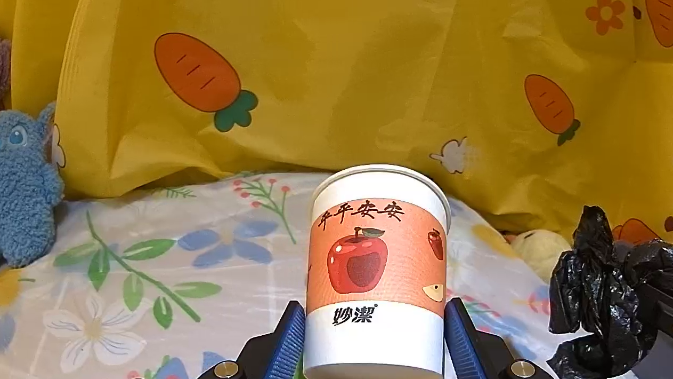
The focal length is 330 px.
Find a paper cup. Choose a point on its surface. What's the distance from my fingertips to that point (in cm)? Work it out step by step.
Where the fingertips would meet: pixel (374, 312), depth ≈ 13.1 cm
Paper cup: pixel (376, 278), depth ≈ 10.9 cm
Ahead = object depth - fingertip depth = 10.9 - 13.1 = -2.2 cm
Right of the fingertips ≈ 0.1 cm
Down from the fingertips ≈ -1.8 cm
Total distance = √(ahead² + right² + down²) = √((-2.2)² + 0.1² + (-1.8)²) = 2.8 cm
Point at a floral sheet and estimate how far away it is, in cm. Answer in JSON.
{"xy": [113, 294], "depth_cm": 21.5}
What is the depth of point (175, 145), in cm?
35.2
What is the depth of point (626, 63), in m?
0.436
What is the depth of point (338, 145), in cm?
41.4
